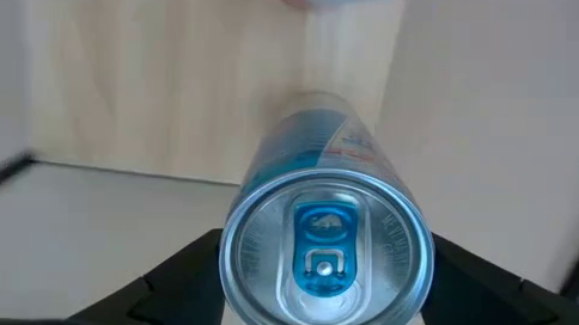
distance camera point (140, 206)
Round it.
It's 0.25 m away.
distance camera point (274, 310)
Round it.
It's 0.09 m away.
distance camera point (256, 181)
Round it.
It's 0.09 m away.
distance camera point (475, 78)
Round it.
It's 0.26 m away.
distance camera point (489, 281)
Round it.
It's 0.07 m away.
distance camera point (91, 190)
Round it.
It's 0.24 m away.
